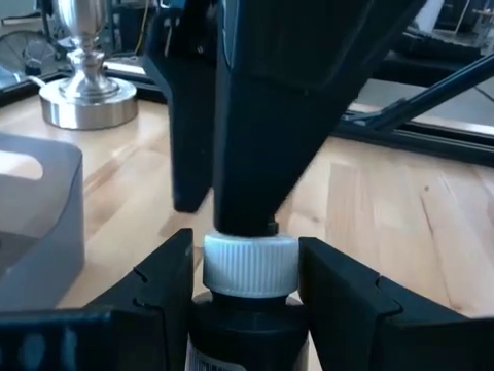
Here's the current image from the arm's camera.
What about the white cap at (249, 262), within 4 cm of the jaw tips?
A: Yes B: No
A
